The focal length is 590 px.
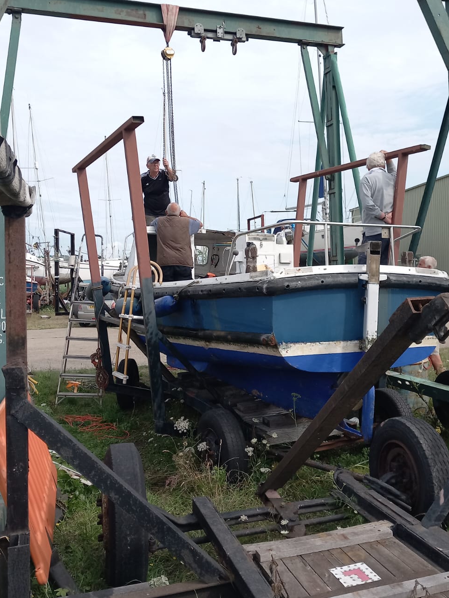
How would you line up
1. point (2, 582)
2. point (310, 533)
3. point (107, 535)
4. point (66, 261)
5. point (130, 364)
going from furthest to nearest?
point (66, 261) > point (130, 364) > point (310, 533) > point (107, 535) > point (2, 582)

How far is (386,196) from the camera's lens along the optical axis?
5750 mm

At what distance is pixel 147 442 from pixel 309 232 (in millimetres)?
2821

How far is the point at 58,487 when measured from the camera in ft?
13.7

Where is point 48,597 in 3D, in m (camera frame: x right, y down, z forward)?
(-0.81, 1.37, 2.76)

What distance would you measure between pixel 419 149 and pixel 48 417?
4170 millimetres

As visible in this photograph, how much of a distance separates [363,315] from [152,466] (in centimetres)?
224

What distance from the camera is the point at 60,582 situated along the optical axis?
2784 millimetres

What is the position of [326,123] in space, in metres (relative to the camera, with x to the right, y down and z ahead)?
(1.16, -2.00, 6.63)

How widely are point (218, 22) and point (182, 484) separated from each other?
13.7ft

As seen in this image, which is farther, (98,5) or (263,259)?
(263,259)

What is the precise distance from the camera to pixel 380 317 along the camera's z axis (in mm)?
4431

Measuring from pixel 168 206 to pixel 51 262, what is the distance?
88.4 ft

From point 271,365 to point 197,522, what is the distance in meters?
1.64

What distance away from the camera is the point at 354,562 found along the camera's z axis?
8.47 ft

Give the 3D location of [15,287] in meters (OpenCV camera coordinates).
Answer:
(-0.85, -0.05, 2.42)

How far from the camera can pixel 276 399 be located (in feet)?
16.0

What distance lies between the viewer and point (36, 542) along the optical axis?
2.63 m

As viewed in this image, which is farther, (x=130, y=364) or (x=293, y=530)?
(x=130, y=364)

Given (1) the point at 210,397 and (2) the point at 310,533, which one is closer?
(2) the point at 310,533

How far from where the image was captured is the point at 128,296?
6.33 m

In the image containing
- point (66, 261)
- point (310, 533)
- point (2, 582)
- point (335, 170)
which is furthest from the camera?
point (66, 261)

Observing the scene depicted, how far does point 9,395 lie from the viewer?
2164mm
